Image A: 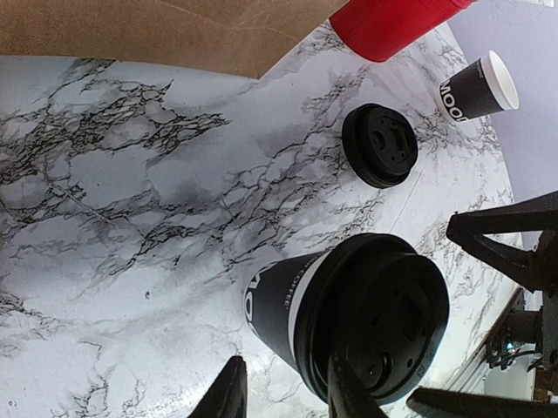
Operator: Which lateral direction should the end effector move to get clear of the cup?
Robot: Left.
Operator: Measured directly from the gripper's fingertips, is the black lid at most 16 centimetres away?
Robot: No.
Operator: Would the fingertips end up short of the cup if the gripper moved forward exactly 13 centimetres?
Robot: Yes.
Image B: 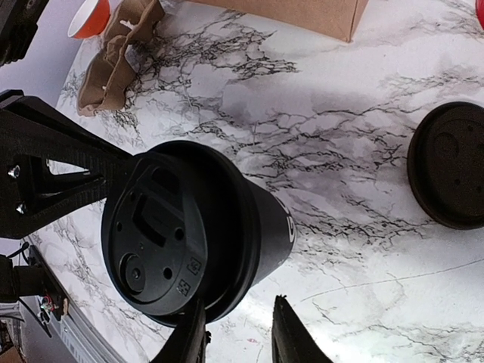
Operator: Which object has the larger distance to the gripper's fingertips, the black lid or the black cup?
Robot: The black lid.
